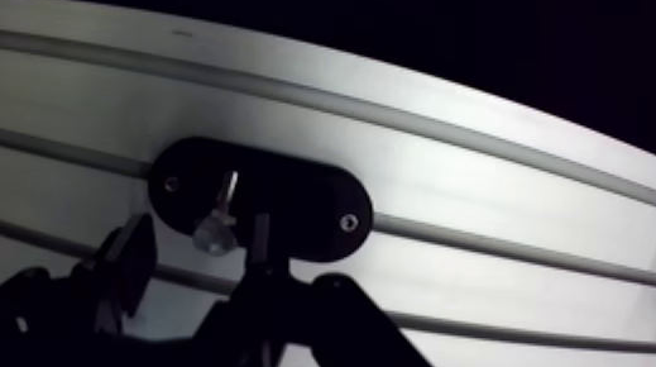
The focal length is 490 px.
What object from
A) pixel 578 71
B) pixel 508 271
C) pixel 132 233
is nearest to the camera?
pixel 132 233

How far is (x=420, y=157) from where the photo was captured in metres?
0.228

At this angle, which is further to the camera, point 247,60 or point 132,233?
point 247,60

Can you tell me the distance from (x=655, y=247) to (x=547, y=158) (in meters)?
0.108

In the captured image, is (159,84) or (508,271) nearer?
(159,84)

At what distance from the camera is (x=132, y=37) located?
0.202m

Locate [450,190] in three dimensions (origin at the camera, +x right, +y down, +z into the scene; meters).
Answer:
(0.060, 0.003, 0.233)

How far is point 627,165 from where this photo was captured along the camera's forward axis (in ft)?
0.788

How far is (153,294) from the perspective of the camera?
0.232 meters

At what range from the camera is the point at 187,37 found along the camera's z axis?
0.671 ft

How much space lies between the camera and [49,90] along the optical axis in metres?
0.203

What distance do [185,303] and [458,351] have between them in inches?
6.01

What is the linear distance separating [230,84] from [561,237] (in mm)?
192

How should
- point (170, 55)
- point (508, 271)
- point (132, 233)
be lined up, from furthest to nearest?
1. point (508, 271)
2. point (170, 55)
3. point (132, 233)

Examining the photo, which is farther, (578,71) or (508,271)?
(508,271)

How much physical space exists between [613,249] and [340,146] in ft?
0.582

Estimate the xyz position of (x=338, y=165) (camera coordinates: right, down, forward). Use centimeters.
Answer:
(0.5, -0.8, 22.5)

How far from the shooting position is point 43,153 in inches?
8.37

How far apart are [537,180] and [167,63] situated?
193mm

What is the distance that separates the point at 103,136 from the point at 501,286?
0.719 ft

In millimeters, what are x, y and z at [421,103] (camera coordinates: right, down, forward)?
(44, -37, 222)

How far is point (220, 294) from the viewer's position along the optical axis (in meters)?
0.237

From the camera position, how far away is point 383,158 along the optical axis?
22.6cm
